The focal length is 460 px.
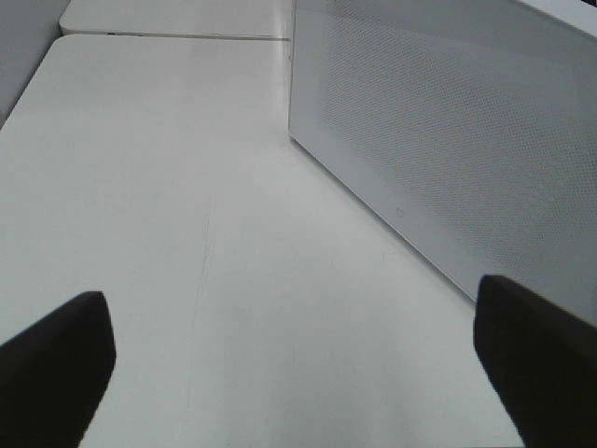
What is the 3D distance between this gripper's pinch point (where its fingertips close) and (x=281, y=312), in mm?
282

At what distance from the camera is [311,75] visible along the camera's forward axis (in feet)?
1.489

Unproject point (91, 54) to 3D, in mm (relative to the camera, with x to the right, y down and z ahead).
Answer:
(-287, -209, 650)

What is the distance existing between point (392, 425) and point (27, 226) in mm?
371

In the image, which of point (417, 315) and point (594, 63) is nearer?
point (594, 63)

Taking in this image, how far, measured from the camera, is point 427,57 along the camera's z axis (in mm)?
330

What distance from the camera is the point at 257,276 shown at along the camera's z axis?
1.371 ft

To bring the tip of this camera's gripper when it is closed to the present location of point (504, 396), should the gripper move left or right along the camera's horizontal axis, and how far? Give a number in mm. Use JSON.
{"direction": "right", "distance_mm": 49}

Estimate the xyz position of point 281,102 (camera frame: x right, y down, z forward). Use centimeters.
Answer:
(-2.0, -13.1, 59.5)

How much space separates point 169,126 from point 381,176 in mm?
270

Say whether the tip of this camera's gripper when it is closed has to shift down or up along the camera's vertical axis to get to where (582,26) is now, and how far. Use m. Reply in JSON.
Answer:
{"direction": "up", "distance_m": 0.124}

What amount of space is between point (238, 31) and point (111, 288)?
18.17 inches

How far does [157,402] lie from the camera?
342 millimetres

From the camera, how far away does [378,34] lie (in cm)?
35.8

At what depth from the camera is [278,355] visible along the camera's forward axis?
1.215ft

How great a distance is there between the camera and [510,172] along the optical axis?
12.39 inches

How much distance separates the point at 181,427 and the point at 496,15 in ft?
1.124

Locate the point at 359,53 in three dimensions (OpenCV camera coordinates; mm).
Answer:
(52, -125, 385)

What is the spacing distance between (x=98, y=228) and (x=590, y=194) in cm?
40.4

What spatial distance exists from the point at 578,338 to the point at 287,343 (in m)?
0.310

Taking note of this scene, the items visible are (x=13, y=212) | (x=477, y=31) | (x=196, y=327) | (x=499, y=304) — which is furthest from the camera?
(x=13, y=212)

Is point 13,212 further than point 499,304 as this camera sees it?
Yes

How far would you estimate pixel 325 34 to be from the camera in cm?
41.2

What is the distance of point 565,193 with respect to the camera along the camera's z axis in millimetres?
289

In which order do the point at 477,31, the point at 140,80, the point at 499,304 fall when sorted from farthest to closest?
1. the point at 140,80
2. the point at 477,31
3. the point at 499,304

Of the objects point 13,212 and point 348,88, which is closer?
point 348,88

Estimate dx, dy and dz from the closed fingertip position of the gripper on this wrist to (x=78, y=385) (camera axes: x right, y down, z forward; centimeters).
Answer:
(-4.8, 0.9, -1.8)
